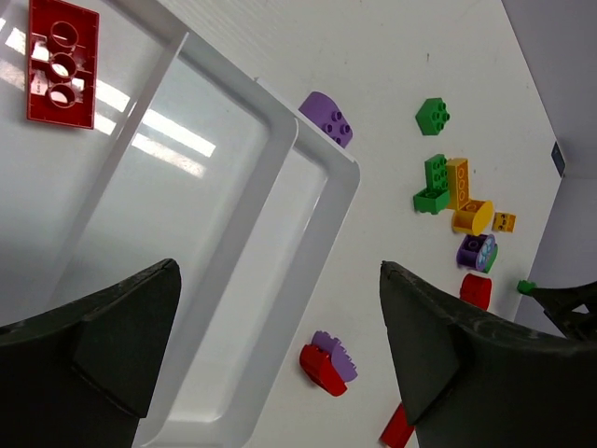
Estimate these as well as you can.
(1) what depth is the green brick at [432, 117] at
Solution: The z-distance from the camera to the green brick at [432, 117] is 427 millimeters.
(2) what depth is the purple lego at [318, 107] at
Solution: The z-distance from the camera to the purple lego at [318, 107] is 325 millimeters.
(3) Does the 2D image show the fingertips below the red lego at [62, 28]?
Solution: Yes.
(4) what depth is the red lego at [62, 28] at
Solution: The z-distance from the camera to the red lego at [62, 28] is 195 millimeters.
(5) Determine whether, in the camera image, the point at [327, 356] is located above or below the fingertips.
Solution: The point at [327, 356] appears below the fingertips in the camera image.
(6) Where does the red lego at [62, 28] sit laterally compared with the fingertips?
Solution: Centering the tool tip on the red lego at [62, 28] calls for a sideways translation of 119 millimeters to the left.
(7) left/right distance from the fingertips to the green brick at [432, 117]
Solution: Compared with the fingertips, the green brick at [432, 117] sits off to the side by 168 millimeters to the right.
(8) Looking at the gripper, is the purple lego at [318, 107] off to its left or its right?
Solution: From the hand's current position, the purple lego at [318, 107] is to the right.
